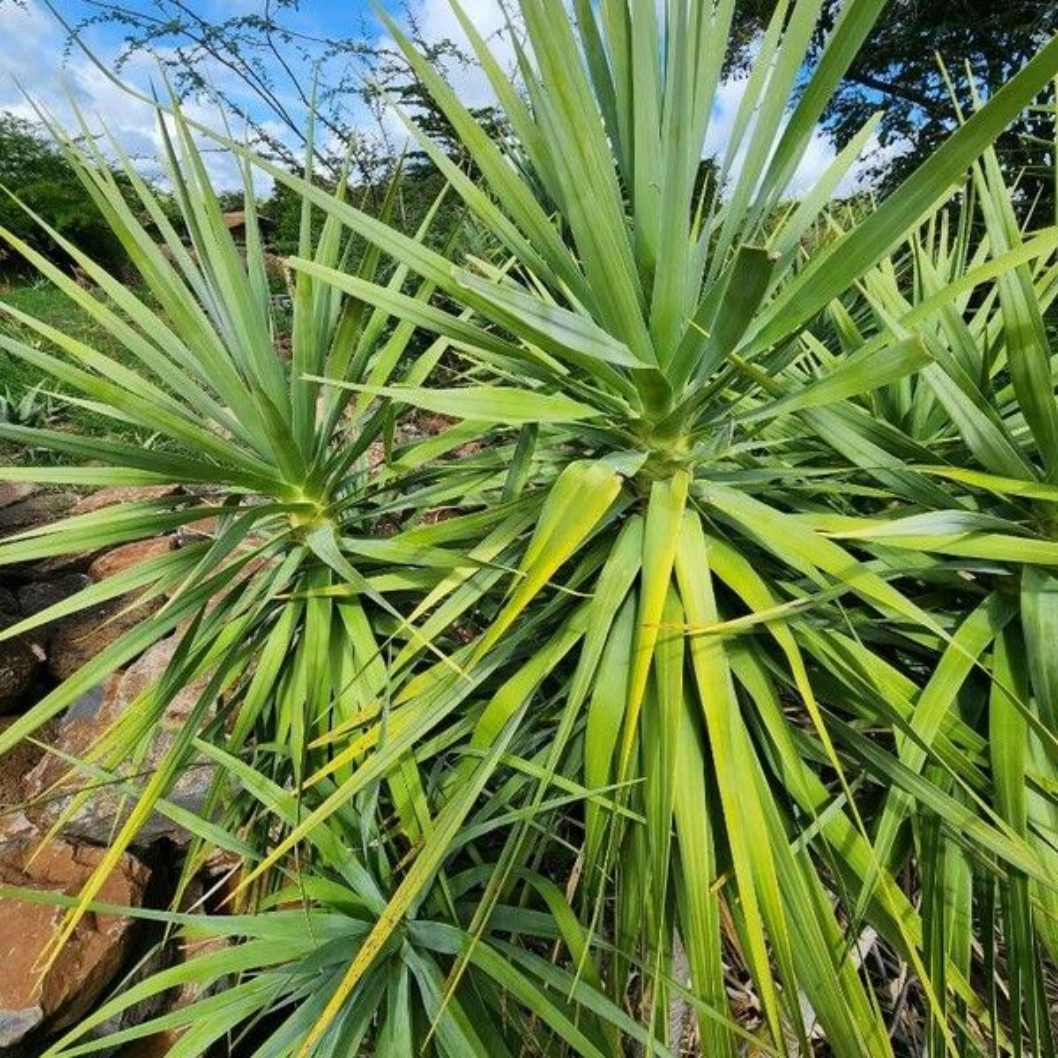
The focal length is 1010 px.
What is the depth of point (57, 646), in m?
1.634
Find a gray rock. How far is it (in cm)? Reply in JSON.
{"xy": [89, 732], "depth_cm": 142.1}
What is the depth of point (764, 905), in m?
0.663
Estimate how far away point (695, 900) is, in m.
0.671
